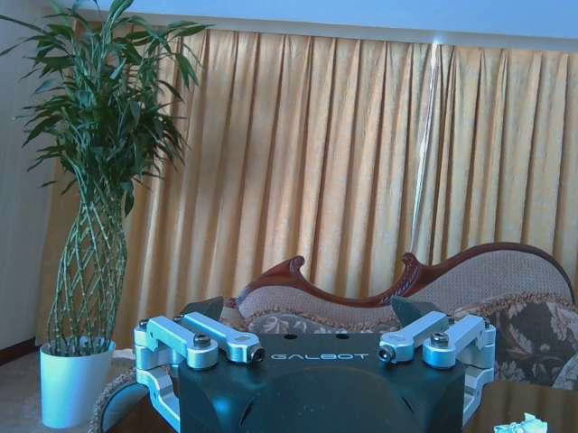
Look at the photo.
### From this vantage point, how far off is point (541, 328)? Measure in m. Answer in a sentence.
The scene depth at point (541, 328) is 1.44 m.

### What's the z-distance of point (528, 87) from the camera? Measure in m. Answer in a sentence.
The camera sees point (528, 87) at a depth of 2.31 m.

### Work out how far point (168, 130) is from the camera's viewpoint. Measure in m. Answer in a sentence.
Point (168, 130) appears at a camera distance of 1.90 m.

